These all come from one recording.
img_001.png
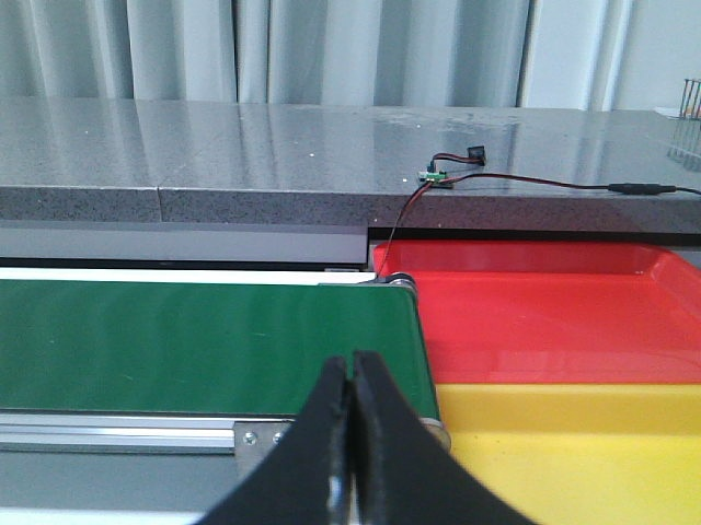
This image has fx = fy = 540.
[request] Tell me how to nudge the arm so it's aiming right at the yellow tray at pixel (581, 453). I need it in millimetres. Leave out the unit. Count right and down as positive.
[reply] 148, 178
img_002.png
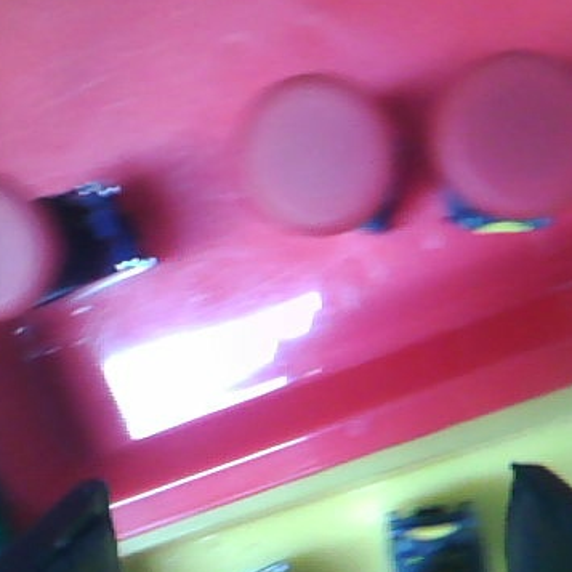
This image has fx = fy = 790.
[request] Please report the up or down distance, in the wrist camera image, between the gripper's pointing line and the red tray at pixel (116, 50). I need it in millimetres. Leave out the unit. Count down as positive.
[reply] -62
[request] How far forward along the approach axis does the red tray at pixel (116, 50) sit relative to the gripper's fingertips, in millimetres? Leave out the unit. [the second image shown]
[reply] 183
